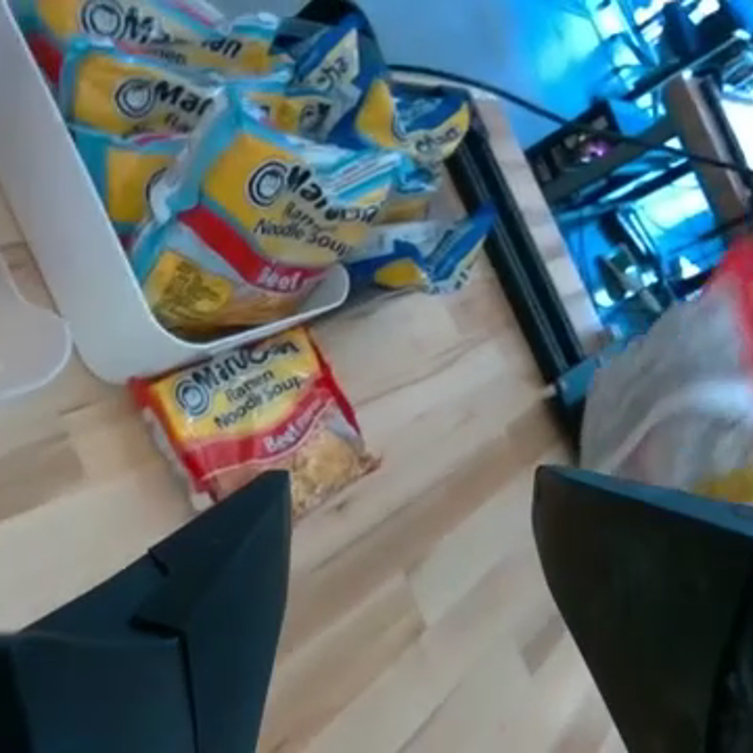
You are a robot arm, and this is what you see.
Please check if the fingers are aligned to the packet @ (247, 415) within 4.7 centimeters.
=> No.
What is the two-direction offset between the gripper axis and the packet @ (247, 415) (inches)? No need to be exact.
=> Shift 3 inches to the left and 4 inches down.
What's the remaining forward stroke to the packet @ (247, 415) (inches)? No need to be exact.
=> About 10 inches along the axis.
